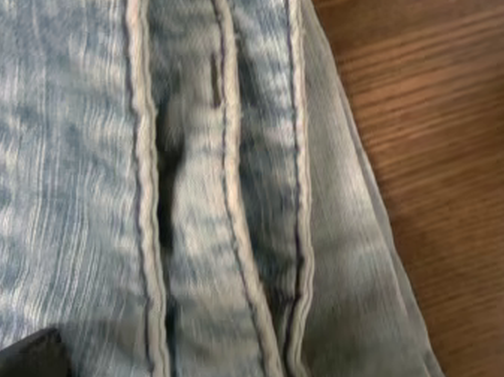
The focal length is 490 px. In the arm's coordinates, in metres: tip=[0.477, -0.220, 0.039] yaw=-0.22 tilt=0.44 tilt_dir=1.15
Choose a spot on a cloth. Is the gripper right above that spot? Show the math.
Cloth: at (100, 181)
Spot straight below the gripper: (291, 310)
Error right in the picture ≈ -0.043 m
Error up in the picture ≈ 0.033 m
Picture right, in the arm's axes = (cos(yaw), sin(yaw)) = (cos(-0.22), sin(-0.22)) = (0.976, -0.218)
Picture up, in the arm's axes = (-sin(yaw), cos(yaw)) = (0.218, 0.976)
Move = error right × picture right + error up × picture up = -0.043 × (0.976, -0.218) + 0.033 × (0.218, 0.976) = (-0.035, 0.042) m
Target = tip + move = (0.477, -0.220) + (-0.035, 0.042) = (0.442, -0.178) m
Distance to move = √((-0.035)² + 0.042²) = 0.055 m
Lined up (within 0.02 m)? 0.055 ≥ 0.02, so no
